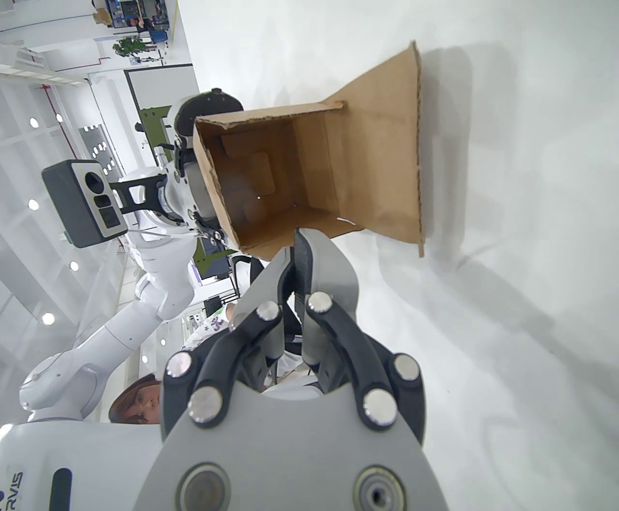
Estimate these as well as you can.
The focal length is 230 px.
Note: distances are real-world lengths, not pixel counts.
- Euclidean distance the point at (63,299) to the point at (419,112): 6.796 metres
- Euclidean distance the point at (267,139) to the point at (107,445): 0.502 metres
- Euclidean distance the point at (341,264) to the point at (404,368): 0.045 metres
